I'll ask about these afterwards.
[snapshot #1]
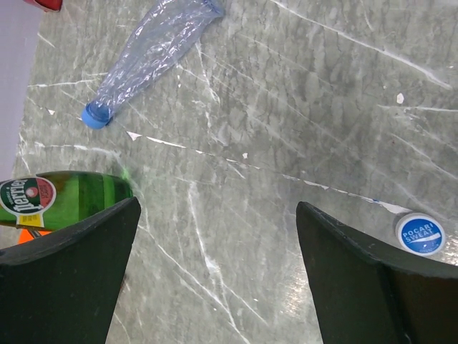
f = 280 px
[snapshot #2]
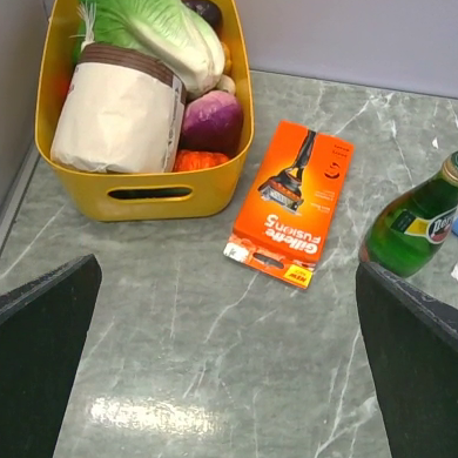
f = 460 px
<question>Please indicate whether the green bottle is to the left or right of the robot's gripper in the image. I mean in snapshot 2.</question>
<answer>Right.</answer>
